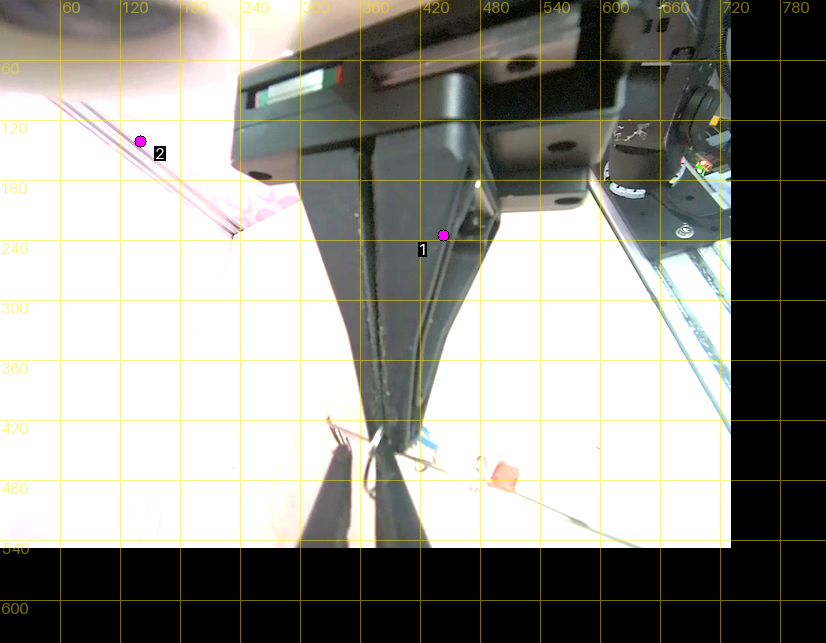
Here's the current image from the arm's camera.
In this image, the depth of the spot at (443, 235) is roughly seventy-one millimetres.
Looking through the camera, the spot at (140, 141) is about six hundred seventy-seven millimetres away.
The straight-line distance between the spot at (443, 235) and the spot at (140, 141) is eight hundred twenty millimetres.
